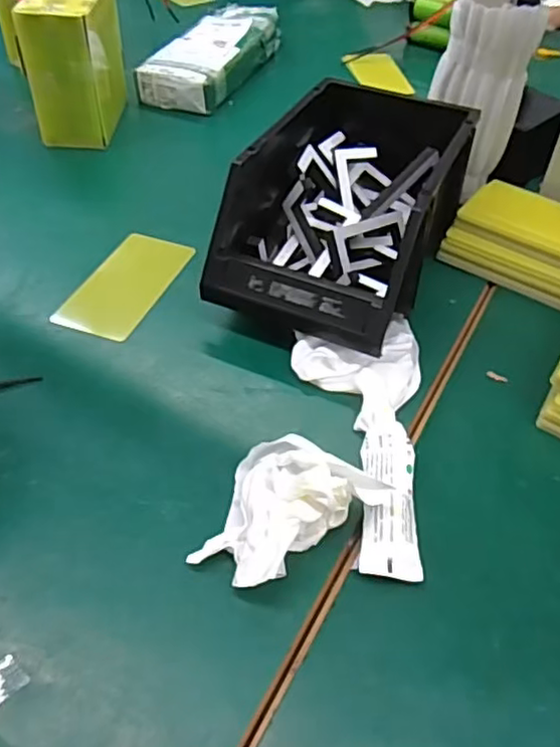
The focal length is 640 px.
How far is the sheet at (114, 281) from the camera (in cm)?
58.3
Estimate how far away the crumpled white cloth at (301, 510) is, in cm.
39.3
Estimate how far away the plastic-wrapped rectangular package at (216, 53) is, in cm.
89.7
